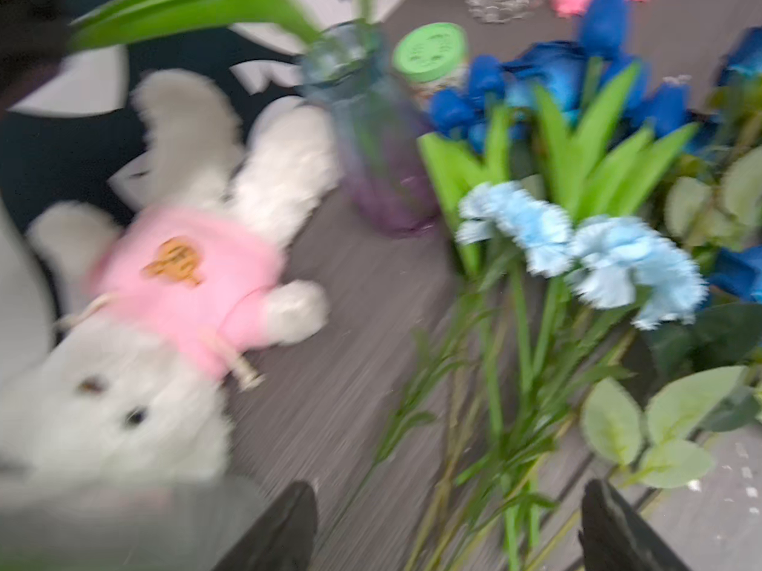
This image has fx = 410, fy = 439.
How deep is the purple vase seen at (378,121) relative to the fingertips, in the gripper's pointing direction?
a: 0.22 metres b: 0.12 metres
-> a
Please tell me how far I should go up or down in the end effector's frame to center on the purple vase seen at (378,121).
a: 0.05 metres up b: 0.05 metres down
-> a
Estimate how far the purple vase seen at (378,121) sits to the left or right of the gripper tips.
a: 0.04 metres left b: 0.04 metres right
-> a
